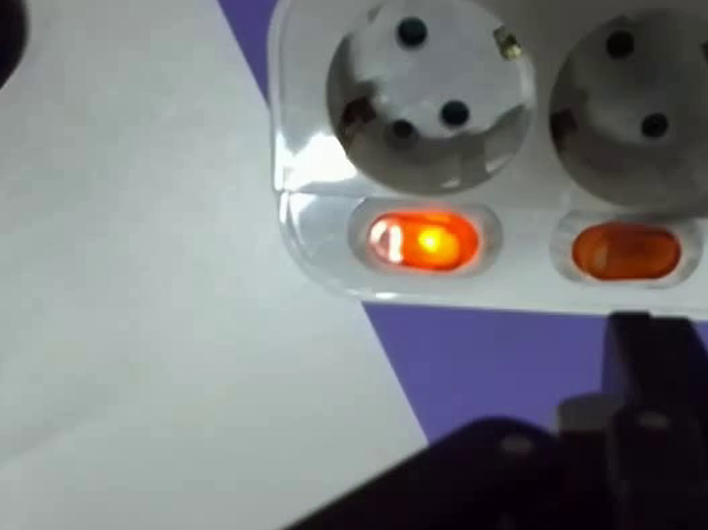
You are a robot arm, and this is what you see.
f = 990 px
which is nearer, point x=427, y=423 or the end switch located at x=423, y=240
Going with the end switch located at x=423, y=240.
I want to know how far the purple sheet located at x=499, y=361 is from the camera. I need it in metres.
0.25 metres.
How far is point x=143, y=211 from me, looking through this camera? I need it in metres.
Point x=143, y=211 sits about 0.25 metres away.
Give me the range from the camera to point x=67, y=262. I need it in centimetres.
Looks like 26 centimetres.
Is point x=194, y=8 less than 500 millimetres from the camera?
yes
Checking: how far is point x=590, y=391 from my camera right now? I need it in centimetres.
Around 26 centimetres.
